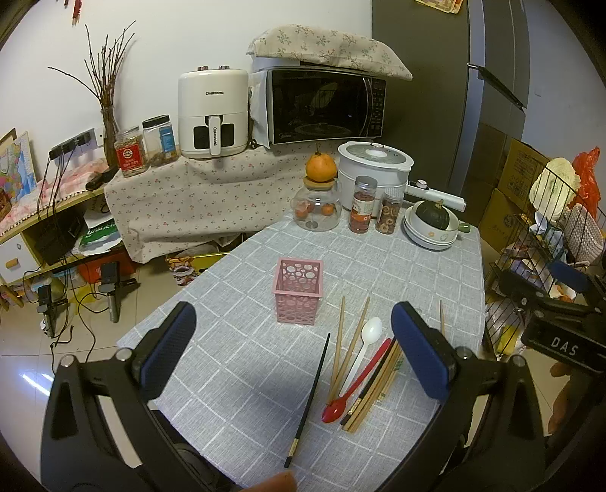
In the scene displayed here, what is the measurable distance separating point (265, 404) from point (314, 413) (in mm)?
75

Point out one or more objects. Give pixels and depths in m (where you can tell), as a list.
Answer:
- pink perforated holder (299,290)
- black chopstick (309,401): 0.290 m
- white plastic spoon (362,349): 0.355 m
- grey checked tablecloth (264,363): 0.344 m
- green squash (430,220): 0.527 m
- white cooker (373,170): 0.572 m

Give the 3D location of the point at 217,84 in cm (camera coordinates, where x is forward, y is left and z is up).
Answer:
(54.5, 21.9, 45.1)

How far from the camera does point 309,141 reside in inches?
29.79

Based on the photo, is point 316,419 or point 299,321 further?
point 299,321

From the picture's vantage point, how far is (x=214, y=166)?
0.681 m

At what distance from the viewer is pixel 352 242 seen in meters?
0.588

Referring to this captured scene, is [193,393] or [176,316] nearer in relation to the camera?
[176,316]

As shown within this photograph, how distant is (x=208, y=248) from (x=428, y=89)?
3.440ft

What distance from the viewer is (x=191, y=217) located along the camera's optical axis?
0.722m

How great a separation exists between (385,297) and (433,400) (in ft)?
0.787

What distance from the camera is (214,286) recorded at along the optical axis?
47.1 centimetres

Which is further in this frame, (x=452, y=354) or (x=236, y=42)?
(x=236, y=42)

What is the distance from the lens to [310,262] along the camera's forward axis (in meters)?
0.394

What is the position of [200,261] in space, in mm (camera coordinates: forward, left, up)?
(735, 310, -75)

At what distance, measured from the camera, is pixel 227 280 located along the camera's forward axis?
486 mm

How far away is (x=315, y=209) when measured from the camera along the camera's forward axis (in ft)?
1.983

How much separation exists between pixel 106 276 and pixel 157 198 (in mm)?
368
